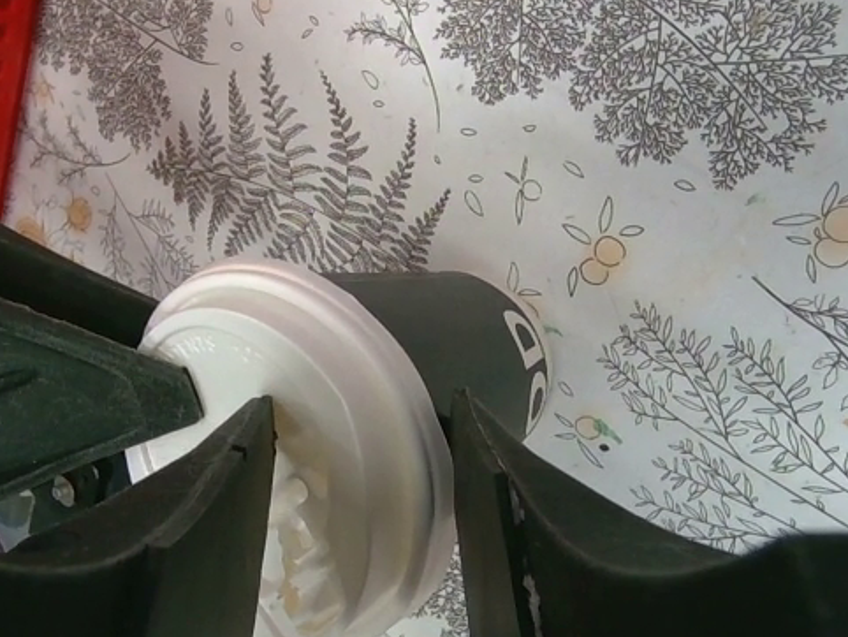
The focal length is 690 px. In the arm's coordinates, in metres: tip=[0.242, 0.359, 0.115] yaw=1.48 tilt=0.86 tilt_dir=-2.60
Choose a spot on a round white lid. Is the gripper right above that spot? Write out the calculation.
Round white lid: pixel (363, 519)
Going straight down, the gripper lands at: (363, 415)
Error right in the picture ~ 0.009 m
Error up in the picture ~ -0.016 m
Picture right, in the arm's axes = (cos(yaw), sin(yaw)) = (cos(1.48), sin(1.48)) = (0.091, 0.996)
Picture up, in the arm's axes = (-sin(yaw), cos(yaw)) = (-0.996, 0.091)
Move = error right * picture right + error up * picture up = 0.009 * (0.091, 0.996) + (-0.016) * (-0.996, 0.091) = (0.017, 0.008) m
Target = tip + move = (0.242, 0.359) + (0.017, 0.008) = (0.259, 0.367) m
Distance to move = sqrt(0.017**2 + 0.008**2) = 0.019 m
Lined up (within 0.02 m)? 0.019 < 0.02, so yes
